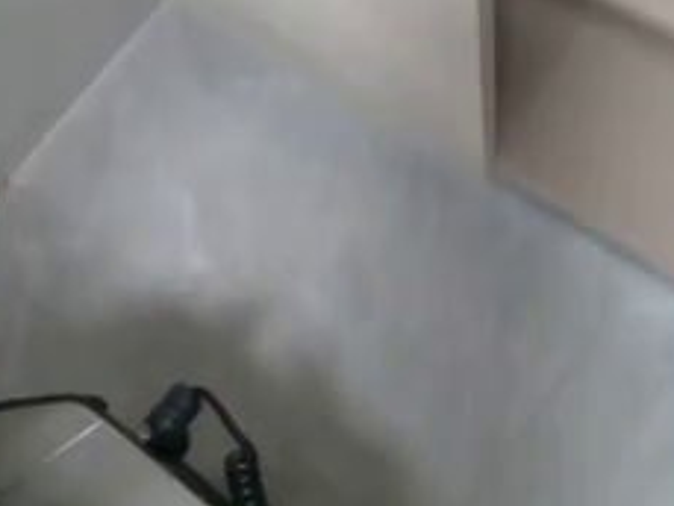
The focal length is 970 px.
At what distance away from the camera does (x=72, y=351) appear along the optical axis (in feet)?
3.061

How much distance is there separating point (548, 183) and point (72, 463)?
16.13 inches

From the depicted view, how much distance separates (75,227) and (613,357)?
0.526 meters

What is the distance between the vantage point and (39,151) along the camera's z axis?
992mm

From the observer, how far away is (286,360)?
881 mm

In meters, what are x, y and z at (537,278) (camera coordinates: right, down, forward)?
(0.172, 0.020, 0.850)

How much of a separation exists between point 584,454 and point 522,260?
170mm

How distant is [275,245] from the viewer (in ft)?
2.986

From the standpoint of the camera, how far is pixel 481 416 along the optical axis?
0.832 m

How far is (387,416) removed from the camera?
2.786 feet

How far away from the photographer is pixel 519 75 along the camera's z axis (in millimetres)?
767

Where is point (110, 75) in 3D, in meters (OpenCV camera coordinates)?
(-0.240, -0.188, 0.995)

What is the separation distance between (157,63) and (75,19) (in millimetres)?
97

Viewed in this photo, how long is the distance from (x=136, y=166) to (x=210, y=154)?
0.258 feet

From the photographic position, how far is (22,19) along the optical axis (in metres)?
0.879

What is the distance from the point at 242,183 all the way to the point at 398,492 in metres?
0.321

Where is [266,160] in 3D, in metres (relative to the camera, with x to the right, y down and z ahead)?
(-0.070, -0.091, 0.933)

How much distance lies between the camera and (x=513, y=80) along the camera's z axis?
768 mm
